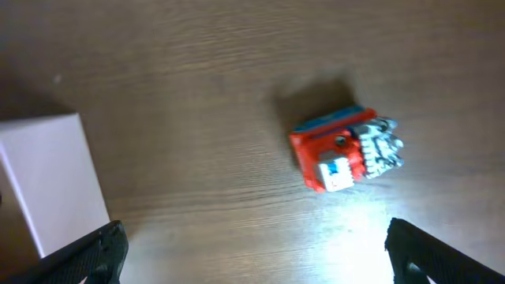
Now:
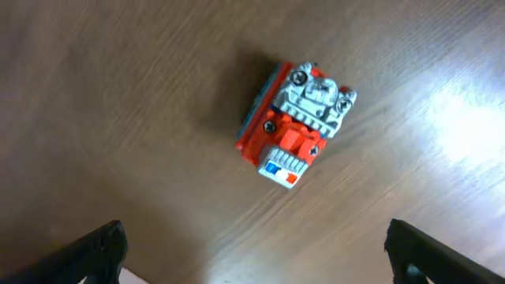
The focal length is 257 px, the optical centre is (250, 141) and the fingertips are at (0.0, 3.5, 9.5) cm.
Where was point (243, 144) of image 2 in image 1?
[305, 139]
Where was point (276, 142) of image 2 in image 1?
[343, 154]
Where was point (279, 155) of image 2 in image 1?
[344, 163]
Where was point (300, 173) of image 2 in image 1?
[344, 184]
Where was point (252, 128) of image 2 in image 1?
[321, 132]
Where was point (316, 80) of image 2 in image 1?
[391, 135]
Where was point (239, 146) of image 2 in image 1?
[297, 137]
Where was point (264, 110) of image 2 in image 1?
[339, 128]
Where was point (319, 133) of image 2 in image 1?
[365, 170]
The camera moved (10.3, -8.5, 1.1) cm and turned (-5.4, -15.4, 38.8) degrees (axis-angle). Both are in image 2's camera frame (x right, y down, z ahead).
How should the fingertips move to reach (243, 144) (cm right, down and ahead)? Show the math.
Same point in image 1: (305, 139)
Lens distortion: small
With the camera's turn undone = (305, 139) rotated by (5.4, 15.4, -38.8) degrees = (355, 53)
Disparity in x = 355 - 243 = 112 px
Pixels from centre = 355 - 250 = 105 px
Depth = (focal length * move right - pixels from centre * move ahead) / disparity = (257 * 10.3 - 105 * 1.1) / 112 = (2647.1 - 115.5) / 112 = 2531.6 / 112 = 22.6 cm
Right of the camera = (x - centre x) * depth / focal length = (243 - 250) * 22.6 / 257 = -0.6 cm
Down from the camera = (y - centre y) * depth / focal length = (144 - 141) * 22.6 / 257 = 0.3 cm
Offset = (right, down, depth) - fingertips = (-0.6, 0.3, 22.6) - (0.0, 3.5, 9.5) = (-0.6, -3.2, 13.1) cm
Between the fingers? no
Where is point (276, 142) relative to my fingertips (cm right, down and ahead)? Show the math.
Same point in image 1: (343, 154)
Lens distortion: small
With the camera's turn undone = (343, 154) rotated by (5.4, 15.4, -38.8) degrees = (404, 36)
Disparity in x = 404 - 276 = 128 px
Pixels from centre = 404 - 250 = 154 px
Depth = (focal length * move right - pixels from centre * move ahead) / disparity = (257 * 10.3 - 154 * 1.1) / 128 = (2647.1 - 169.4) / 128 = 2477.7 / 128 = 19.4 cm
Right of the camera = (x - centre x) * depth / focal length = (276 - 250) * 19.4 / 257 = 2.0 cm
Down from the camera = (y - centre y) * depth / focal length = (142 - 141) * 19.4 / 257 = 0.1 cm
Offset = (right, down, depth) - fingertips = (2.0, 0.1, 19.4) - (0.0, 3.5, 9.5) = (2.0, -3.4, 9.9) cm
Between the fingers? no
